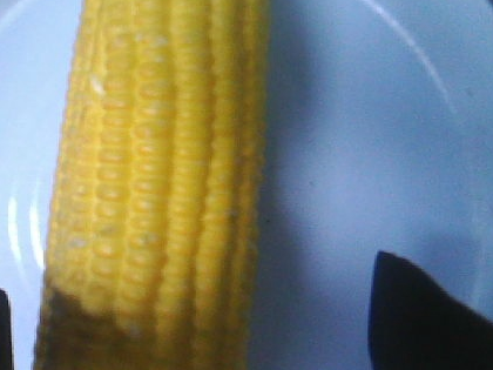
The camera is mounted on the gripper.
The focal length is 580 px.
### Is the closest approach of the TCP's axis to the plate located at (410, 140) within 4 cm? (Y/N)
N

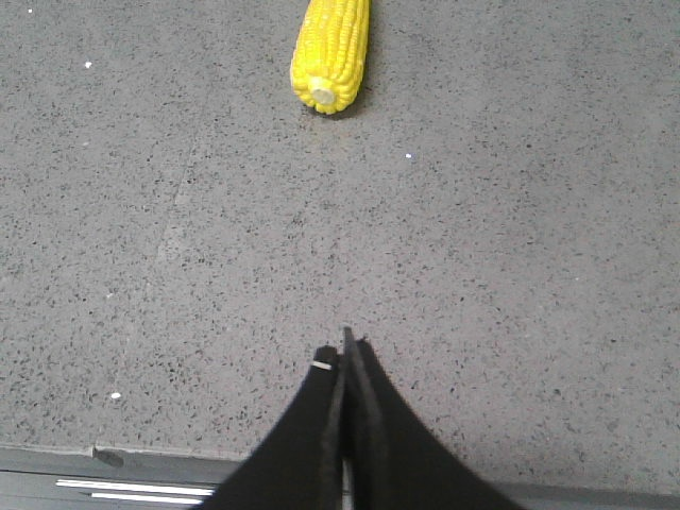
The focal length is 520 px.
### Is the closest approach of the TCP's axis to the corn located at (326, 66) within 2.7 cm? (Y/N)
N

